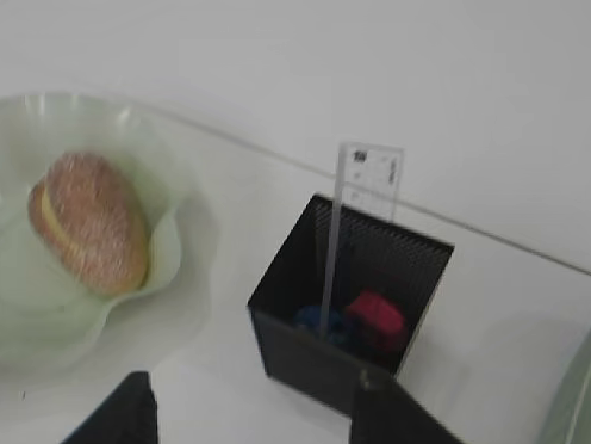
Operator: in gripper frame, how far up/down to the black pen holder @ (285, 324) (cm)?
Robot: It's 5.9 centimetres down.
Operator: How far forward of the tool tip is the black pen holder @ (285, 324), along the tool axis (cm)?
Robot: Estimated 12.6 centimetres.
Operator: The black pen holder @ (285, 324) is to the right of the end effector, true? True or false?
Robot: True
